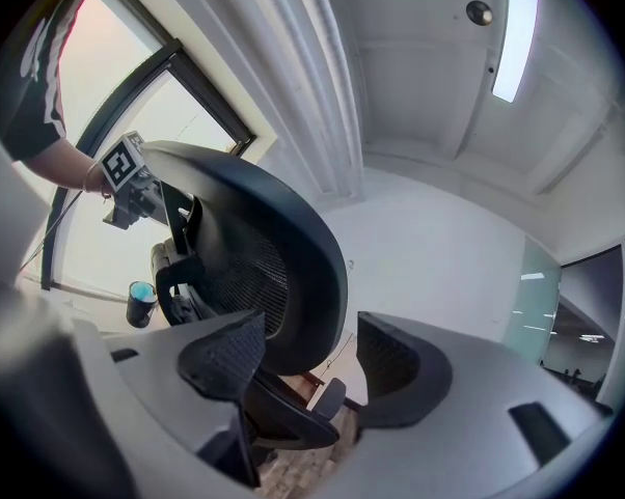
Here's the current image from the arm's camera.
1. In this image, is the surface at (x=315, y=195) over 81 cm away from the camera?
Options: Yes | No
Yes
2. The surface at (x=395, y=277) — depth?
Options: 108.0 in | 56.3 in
56.3 in
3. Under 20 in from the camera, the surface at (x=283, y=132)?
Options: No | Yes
No
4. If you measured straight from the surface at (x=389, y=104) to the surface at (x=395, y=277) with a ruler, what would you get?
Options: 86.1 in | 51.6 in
86.1 in
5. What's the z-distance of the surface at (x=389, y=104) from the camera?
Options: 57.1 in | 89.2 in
57.1 in
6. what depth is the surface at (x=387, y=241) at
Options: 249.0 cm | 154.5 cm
154.5 cm
